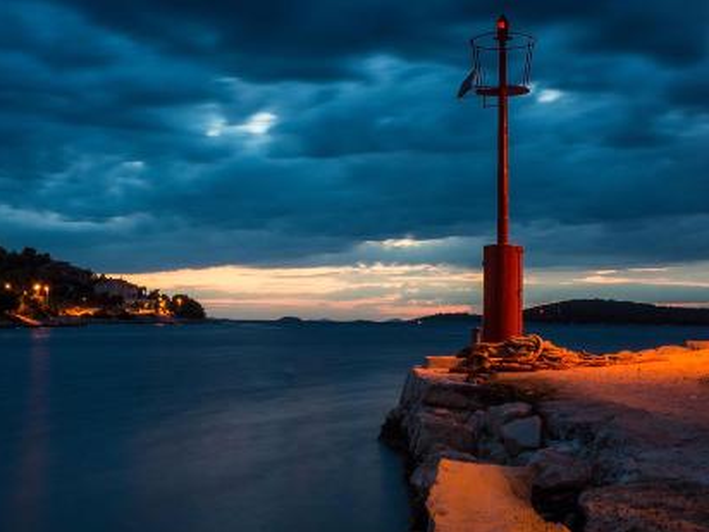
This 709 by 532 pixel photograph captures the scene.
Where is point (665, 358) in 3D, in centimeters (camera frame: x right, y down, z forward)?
(828, 251, 2476)

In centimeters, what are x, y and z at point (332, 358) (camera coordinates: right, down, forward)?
(-193, 808, 7817)

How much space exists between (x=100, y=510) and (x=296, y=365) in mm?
50863

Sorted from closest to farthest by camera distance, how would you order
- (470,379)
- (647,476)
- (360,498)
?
(647,476) < (360,498) < (470,379)

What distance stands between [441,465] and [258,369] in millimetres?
50630

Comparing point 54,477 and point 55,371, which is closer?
point 54,477

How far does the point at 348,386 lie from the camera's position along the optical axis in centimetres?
4457

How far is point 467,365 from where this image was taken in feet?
68.3

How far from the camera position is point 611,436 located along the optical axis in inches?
489

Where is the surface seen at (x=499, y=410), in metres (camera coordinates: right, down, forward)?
(2.48, 2.50, 15.67)

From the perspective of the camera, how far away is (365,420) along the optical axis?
29.0 m

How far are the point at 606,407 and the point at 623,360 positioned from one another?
9549 millimetres

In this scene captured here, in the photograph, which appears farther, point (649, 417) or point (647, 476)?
point (649, 417)

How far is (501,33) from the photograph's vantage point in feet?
80.4

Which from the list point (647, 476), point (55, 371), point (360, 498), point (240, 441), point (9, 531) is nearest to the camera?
point (647, 476)

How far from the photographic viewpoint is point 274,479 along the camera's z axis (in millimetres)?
18620

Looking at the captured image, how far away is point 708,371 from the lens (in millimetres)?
20392

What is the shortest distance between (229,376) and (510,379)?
36236 mm

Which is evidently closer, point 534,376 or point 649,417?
point 649,417

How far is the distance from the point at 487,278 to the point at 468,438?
8.41 meters

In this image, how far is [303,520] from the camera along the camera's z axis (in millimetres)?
14669

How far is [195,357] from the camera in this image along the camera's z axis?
7875 centimetres

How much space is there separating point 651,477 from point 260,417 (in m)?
21.9
